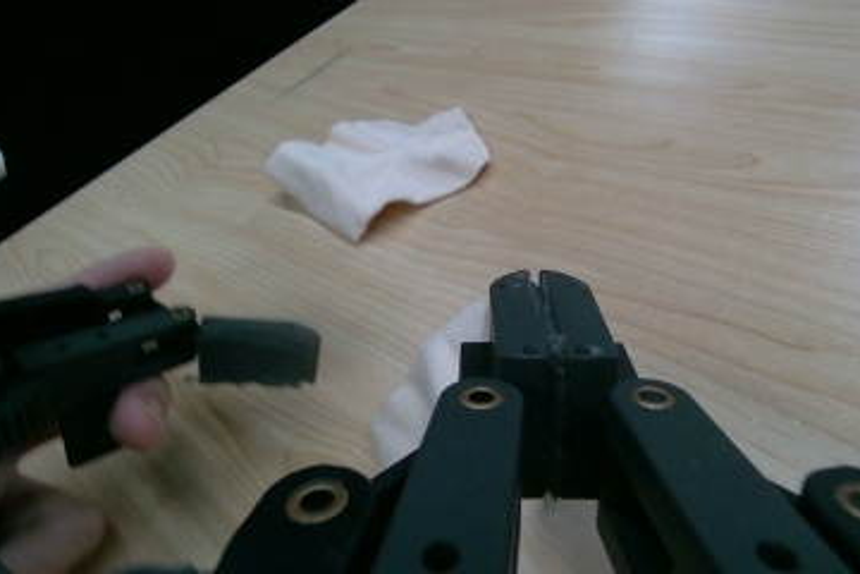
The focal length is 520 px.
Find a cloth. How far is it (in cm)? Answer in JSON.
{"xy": [383, 161], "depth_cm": 29.0}
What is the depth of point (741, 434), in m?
0.17
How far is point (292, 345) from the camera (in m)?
0.18
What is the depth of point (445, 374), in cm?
16.9
